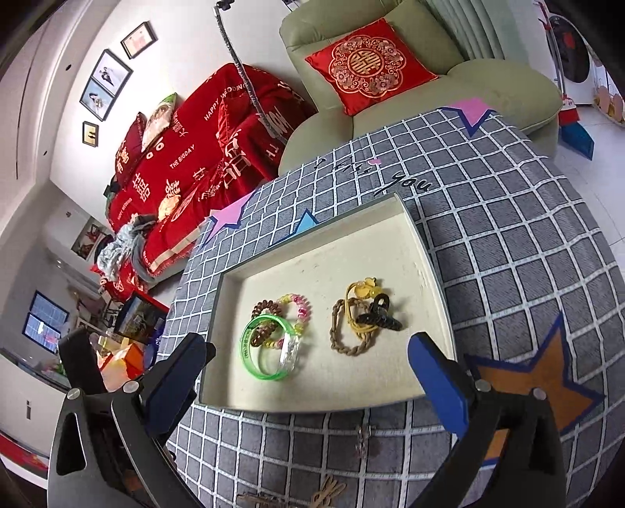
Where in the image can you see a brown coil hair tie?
(268, 305)

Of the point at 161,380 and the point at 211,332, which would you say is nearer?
the point at 161,380

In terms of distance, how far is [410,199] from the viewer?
27.3 centimetres

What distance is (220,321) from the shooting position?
0.331 meters

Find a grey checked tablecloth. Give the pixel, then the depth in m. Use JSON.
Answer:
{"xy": [508, 254], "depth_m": 0.169}

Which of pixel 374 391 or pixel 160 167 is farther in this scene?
pixel 160 167

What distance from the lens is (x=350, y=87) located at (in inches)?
28.08

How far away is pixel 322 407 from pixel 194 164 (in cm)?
175.7

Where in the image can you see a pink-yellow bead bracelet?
(301, 309)

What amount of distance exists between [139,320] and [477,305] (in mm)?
866

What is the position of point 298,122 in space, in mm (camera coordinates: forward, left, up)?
(1106, 39, 765)

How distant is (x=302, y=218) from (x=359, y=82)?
71.7cm

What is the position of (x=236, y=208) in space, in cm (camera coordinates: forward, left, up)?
(57.2, 17.5, 14.7)

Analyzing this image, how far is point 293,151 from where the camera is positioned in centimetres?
70.2

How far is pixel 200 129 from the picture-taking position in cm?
132.0

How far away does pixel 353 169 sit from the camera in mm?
371

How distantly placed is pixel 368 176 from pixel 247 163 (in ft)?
2.244

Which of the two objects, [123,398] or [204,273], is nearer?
[123,398]

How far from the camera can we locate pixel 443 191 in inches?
9.76

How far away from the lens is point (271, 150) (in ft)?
2.746
